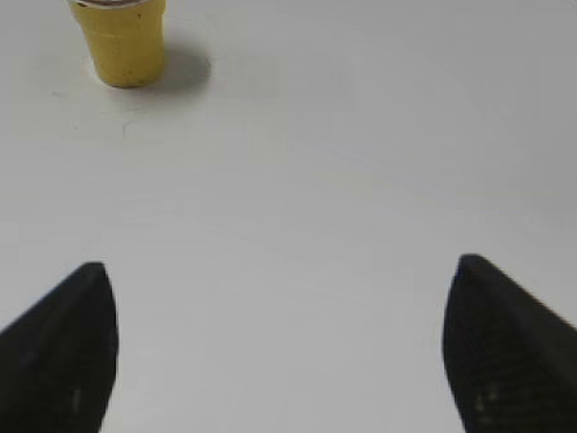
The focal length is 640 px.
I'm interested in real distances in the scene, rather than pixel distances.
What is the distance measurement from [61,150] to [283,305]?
174 mm

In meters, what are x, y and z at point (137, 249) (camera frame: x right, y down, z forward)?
(-0.086, 0.019, 0.367)

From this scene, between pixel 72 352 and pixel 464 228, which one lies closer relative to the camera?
pixel 72 352

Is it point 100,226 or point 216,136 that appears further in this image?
point 216,136

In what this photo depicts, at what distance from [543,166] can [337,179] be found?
0.137 m

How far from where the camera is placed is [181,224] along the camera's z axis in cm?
37.7

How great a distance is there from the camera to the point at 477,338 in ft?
0.350

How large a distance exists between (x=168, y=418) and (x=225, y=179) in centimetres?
14.7

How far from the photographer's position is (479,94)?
1.489 ft

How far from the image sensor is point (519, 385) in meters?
0.093

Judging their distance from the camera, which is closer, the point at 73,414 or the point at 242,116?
the point at 73,414

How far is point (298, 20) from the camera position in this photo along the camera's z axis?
49.0cm

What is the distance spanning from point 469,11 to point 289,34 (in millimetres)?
151

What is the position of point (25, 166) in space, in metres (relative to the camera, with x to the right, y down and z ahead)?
(-0.162, -0.031, 0.396)

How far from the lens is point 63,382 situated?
9.5cm

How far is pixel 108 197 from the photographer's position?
386mm

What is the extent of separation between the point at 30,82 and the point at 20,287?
159mm

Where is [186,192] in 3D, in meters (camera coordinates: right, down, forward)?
(-0.062, -0.015, 0.391)

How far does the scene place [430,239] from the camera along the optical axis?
1.252ft

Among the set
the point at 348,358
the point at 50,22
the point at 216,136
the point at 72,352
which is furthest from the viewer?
the point at 50,22

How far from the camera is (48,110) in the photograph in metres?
0.422

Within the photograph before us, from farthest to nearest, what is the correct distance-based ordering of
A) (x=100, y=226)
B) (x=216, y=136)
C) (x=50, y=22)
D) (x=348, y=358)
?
1. (x=50, y=22)
2. (x=216, y=136)
3. (x=100, y=226)
4. (x=348, y=358)

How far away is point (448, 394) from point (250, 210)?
0.493 feet
